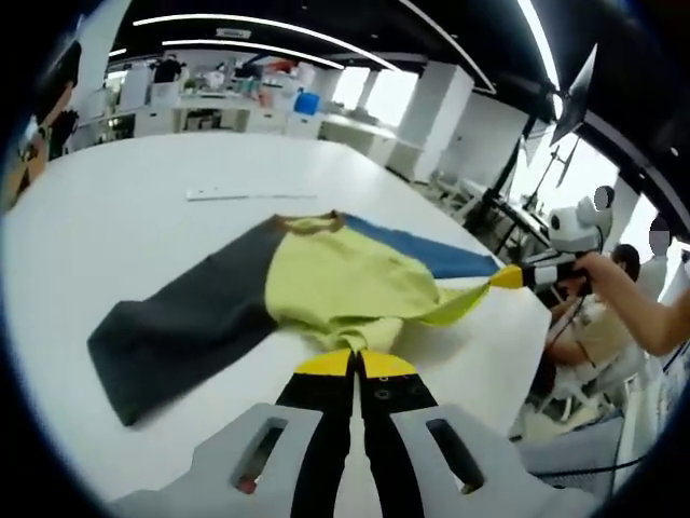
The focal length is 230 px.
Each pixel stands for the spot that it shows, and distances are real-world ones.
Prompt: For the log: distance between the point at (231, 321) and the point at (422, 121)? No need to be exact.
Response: 4524 millimetres

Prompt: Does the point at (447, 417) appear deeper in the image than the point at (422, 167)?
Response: Nope

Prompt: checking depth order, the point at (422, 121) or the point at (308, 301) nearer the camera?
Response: The point at (308, 301)

